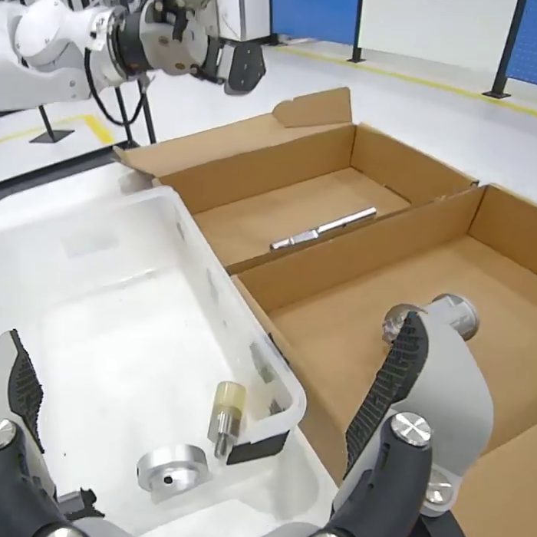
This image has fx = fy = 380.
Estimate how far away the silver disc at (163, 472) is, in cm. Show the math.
Actual size ≈ 5.1 cm
Edge pixels: (138, 483), (205, 456)
Size in the image = √((205 - 138)² + (483 - 456)²) = 72 px
Distance from the camera = focal length × actual size / size in the image = 380 × 5.1 / 72 = 26.9 cm
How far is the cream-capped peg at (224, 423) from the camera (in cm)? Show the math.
Actual size ≈ 5.9 cm
Edge pixels: (218, 457), (233, 382)
Size in the image = √((233 - 218)² + (457 - 382)²) = 76 px
Distance from the camera = focal length × actual size / size in the image = 380 × 5.9 / 76 = 29.5 cm
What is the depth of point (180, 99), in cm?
319.0
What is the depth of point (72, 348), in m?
0.385
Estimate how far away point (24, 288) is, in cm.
40.7
